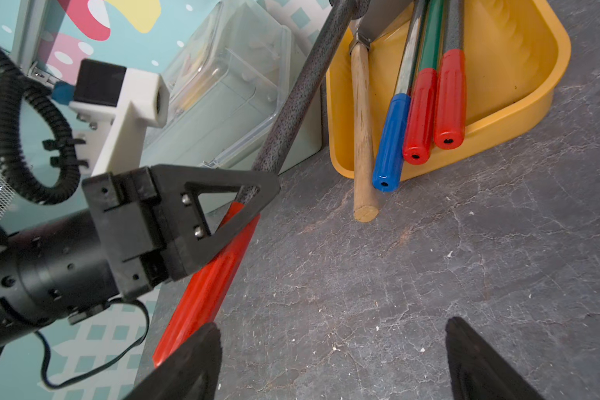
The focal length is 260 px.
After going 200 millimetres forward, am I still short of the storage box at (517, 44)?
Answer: yes
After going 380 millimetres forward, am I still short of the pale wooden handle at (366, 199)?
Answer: no
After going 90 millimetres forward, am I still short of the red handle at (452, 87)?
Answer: yes
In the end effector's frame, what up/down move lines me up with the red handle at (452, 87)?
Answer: 62 millimetres up
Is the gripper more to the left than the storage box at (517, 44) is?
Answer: yes
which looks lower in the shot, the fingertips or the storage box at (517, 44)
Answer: the fingertips
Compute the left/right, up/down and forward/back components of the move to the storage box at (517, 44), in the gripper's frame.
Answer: 218 millimetres to the right, then 97 millimetres up, then 288 millimetres forward
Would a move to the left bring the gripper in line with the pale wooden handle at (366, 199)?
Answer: no
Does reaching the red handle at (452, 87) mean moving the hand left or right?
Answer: right
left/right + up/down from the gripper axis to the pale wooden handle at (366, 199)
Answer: 32 millimetres to the right, then 25 millimetres down
